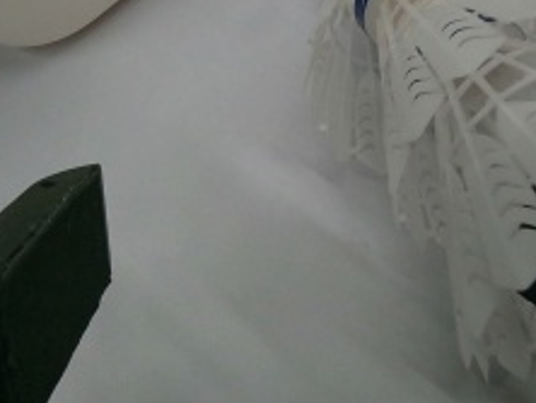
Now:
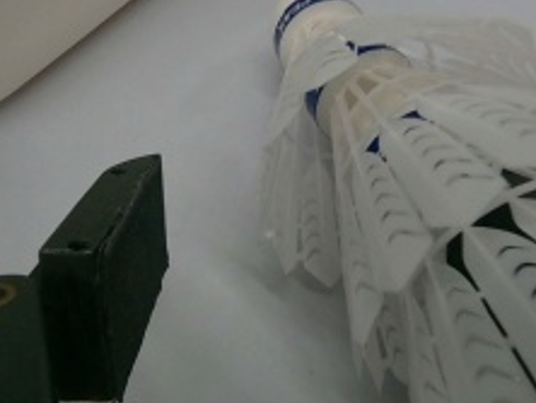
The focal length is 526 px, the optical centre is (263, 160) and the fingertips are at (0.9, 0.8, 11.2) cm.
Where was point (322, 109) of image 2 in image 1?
[369, 20]
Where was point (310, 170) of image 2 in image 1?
[363, 78]
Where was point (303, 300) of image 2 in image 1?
[358, 186]
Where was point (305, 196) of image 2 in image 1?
[359, 100]
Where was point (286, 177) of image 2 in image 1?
[339, 82]
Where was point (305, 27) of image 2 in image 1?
out of view
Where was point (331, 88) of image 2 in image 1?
out of view
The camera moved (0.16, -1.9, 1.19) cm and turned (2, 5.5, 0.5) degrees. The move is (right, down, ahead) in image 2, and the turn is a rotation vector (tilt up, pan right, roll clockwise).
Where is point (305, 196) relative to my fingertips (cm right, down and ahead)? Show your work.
Match in image 1: (359, 100)
Lens distortion: small
With the camera's turn undone = (359, 100) rotated by (-2, -5.5, -0.5) degrees = (307, 119)
Parallax in y = 119 - 196 = -77 px
Pixels from centre = 119 - 160 = -41 px
Depth = (focal length * move down - pixels from centre * move ahead) / parallax = (526 * (-1.9) - (-41) * 1.19) / (-77) = (-999.4 - (-48.79)) / (-77) = -950.61 / (-77) = 12.3 cm
Right of the camera = (x - centre x) * depth / focal length = (305 - 263) * 12.3 / 526 = 1.0 cm
Down from the camera = (y - centre y) * depth / focal length = (196 - 160) * 12.3 / 526 = 0.8 cm
From the fingertips = (right, down, depth) - fingertips = (1.0, 0.8, 12.3) - (0.9, 0.8, 11.2) = (0.1, 0.0, 1.1) cm
Is that point where the fingertips would close? maybe
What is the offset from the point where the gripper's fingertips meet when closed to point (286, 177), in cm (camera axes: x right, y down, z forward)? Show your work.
Match in image 1: (339, 82)
Lens distortion: small
With the camera's turn undone = (339, 82) rotated by (-2, -5.5, -0.5) degrees = (287, 101)
Parallax in y = 101 - 177 = -76 px
Pixels from centre = 101 - 160 = -59 px
Depth = (focal length * move down - pixels from centre * move ahead) / parallax = (526 * (-1.9) - (-59) * 1.19) / (-76) = (-999.4 - (-70.21)) / (-76) = -929.19 / (-76) = 12.2 cm
Right of the camera = (x - centre x) * depth / focal length = (286 - 263) * 12.2 / 526 = 0.5 cm
Down from the camera = (y - centre y) * depth / focal length = (177 - 160) * 12.2 / 526 = 0.4 cm
From the fingertips = (right, down, depth) - fingertips = (0.5, 0.4, 12.2) - (0.9, 0.8, 11.2) = (-0.4, -0.4, 1.0) cm
Is that point where the fingertips would close? maybe
